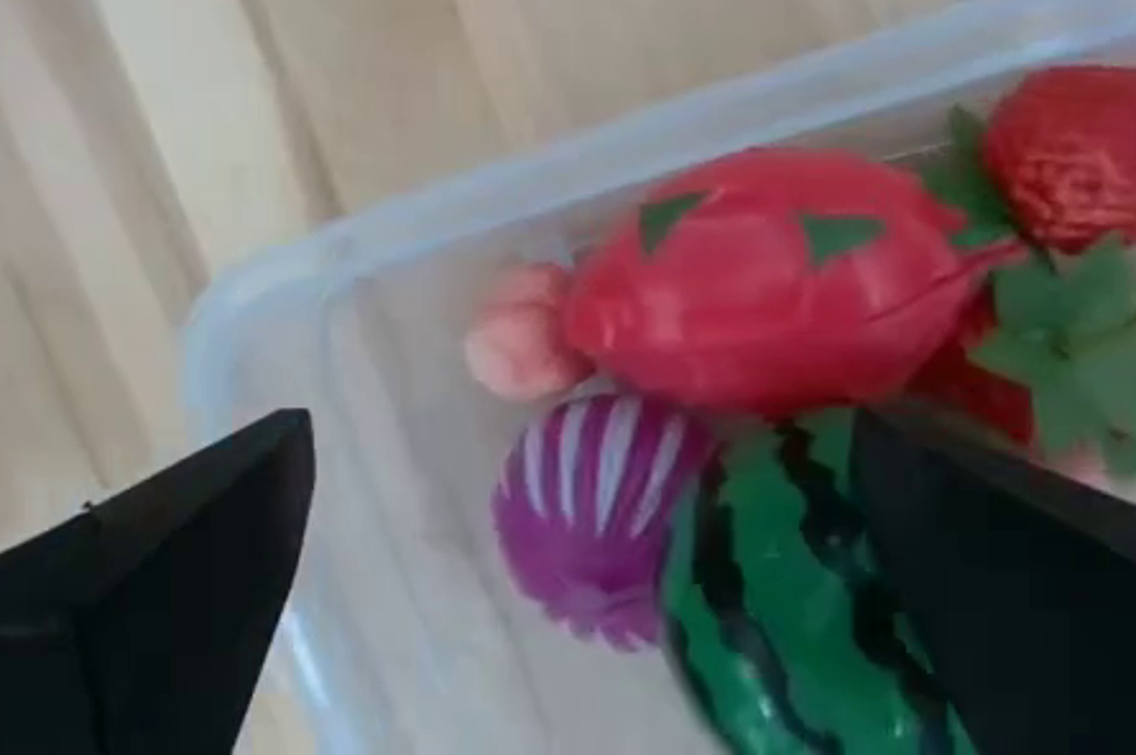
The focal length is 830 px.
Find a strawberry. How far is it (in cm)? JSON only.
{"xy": [1098, 141], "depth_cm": 12.6}
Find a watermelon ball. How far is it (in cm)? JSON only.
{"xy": [802, 564], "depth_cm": 11.4}
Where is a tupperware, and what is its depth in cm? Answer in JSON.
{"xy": [445, 207], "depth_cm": 20.0}
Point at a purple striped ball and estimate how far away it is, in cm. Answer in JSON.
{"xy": [593, 506], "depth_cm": 15.4}
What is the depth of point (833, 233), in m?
0.131
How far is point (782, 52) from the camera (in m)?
0.166
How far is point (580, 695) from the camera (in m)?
0.224
